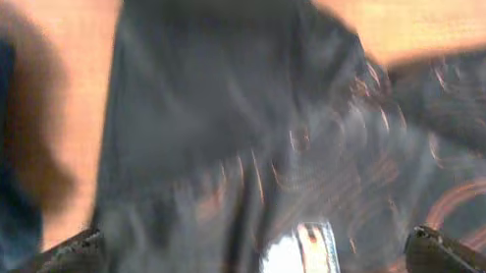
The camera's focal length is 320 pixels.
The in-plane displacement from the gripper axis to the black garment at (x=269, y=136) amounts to 0.9 centimeters to the right and 3.7 centimeters down.
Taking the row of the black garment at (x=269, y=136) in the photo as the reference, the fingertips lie below it.
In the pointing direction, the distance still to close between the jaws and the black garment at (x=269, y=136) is 14.6 centimeters.
